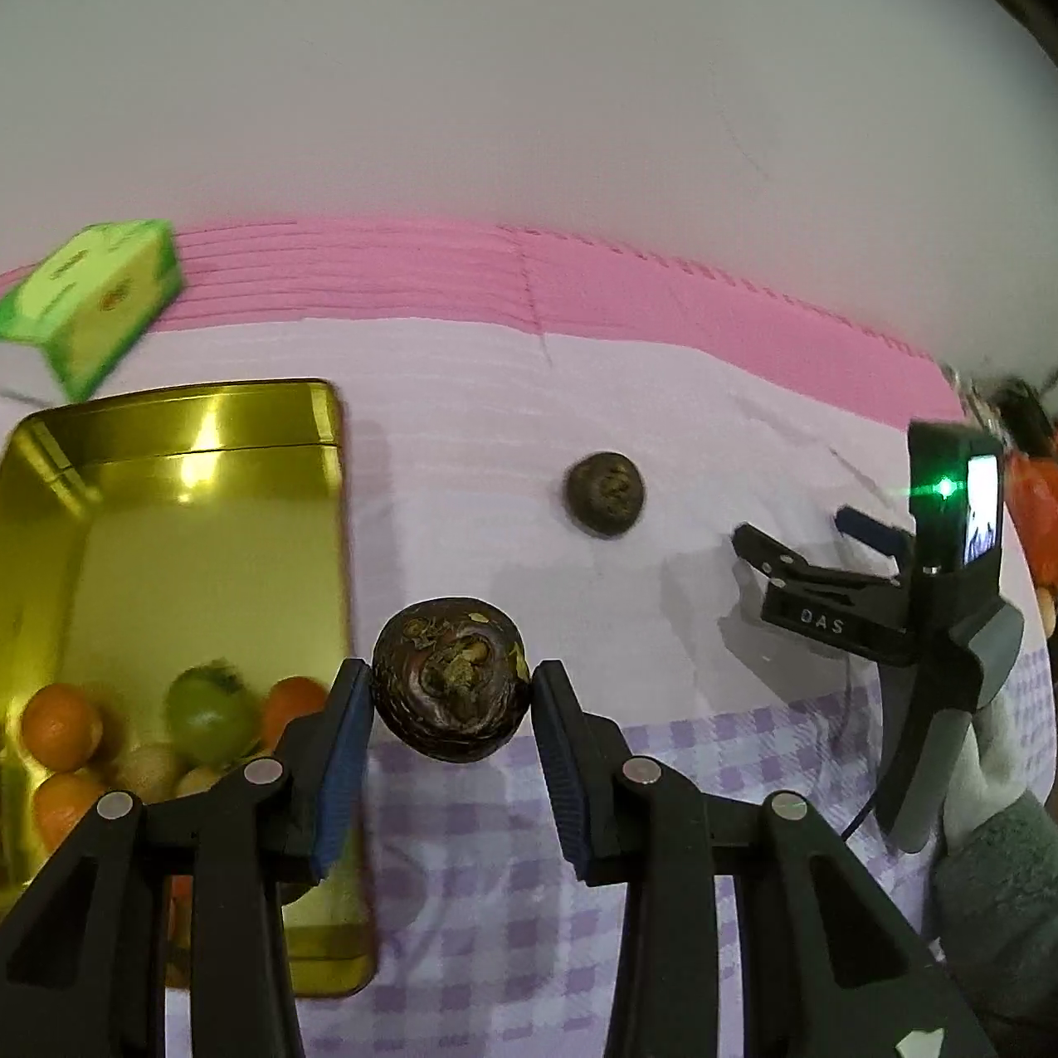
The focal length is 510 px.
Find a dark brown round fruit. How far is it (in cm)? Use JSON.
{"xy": [450, 678], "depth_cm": 10.6}
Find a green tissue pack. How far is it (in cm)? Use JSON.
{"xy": [85, 313], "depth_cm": 22.0}
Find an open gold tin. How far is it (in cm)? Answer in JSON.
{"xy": [159, 512], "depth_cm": 22.1}
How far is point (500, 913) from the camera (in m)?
0.161
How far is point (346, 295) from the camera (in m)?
0.314
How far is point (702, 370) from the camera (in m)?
0.315
